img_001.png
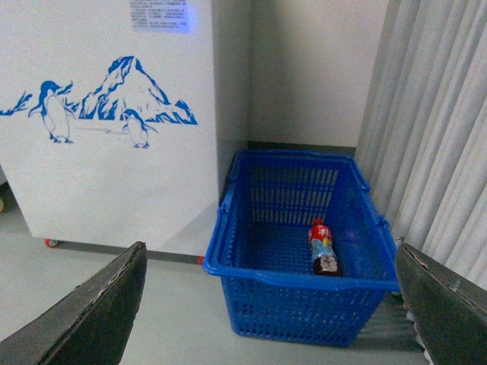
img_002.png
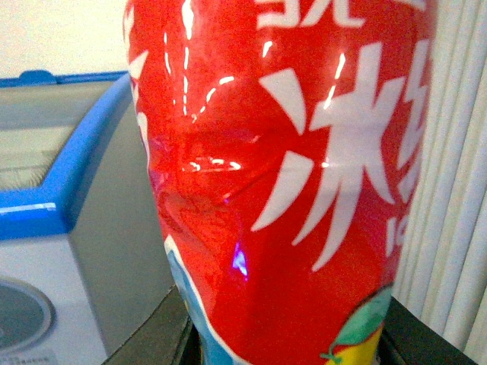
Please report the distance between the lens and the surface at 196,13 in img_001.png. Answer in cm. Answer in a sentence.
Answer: The surface at 196,13 in img_001.png appears at a camera distance of 47.9 cm.
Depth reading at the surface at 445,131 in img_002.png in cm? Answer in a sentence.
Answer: Looking through the camera, the surface at 445,131 in img_002.png is about 42.5 cm away.
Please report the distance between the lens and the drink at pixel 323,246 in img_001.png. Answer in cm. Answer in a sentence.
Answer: The range from the camera to the drink at pixel 323,246 in img_001.png is 78.2 cm.
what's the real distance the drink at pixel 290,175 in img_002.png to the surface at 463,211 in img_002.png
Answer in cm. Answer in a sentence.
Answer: The direct distance between the drink at pixel 290,175 in img_002.png and the surface at 463,211 in img_002.png works out to 46.1 cm.
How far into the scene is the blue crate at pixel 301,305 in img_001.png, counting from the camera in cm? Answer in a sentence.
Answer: The distance between the lens and the blue crate at pixel 301,305 in img_001.png is 57.1 cm.
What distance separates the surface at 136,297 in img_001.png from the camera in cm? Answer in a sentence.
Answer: The z-distance from the camera to the surface at 136,297 in img_001.png is 9.2 cm.
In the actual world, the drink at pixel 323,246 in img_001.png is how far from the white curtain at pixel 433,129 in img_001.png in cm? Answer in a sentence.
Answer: Going straight from the drink at pixel 323,246 in img_001.png to the white curtain at pixel 433,129 in img_001.png covers 37.1 cm.
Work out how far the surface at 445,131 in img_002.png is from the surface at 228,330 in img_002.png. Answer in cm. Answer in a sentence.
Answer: The distance separating the surface at 445,131 in img_002.png and the surface at 228,330 in img_002.png is roughly 47.7 cm.
